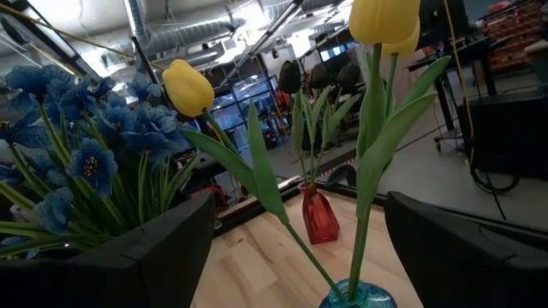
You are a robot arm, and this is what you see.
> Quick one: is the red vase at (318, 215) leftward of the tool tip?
No
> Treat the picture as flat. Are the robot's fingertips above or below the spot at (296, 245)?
In the picture, the robot's fingertips are above the spot at (296, 245).
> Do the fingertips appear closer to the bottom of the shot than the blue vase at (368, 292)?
No.
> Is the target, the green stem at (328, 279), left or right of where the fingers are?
The side of the gripper that the green stem at (328, 279) is on is the right.
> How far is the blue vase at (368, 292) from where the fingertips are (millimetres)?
From the end effector fingertips to the blue vase at (368, 292) it is 166 millimetres.
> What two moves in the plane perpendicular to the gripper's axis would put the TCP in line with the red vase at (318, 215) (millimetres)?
To center the red vase at (318, 215) on the tool axis, the gripper moves 65 millimetres to the right and 221 millimetres down.
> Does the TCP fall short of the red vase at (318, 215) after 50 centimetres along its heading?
No
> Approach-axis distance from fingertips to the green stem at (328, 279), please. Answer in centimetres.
The fingertips would draw even with the green stem at (328, 279) after a forward move of 8.4 centimetres.
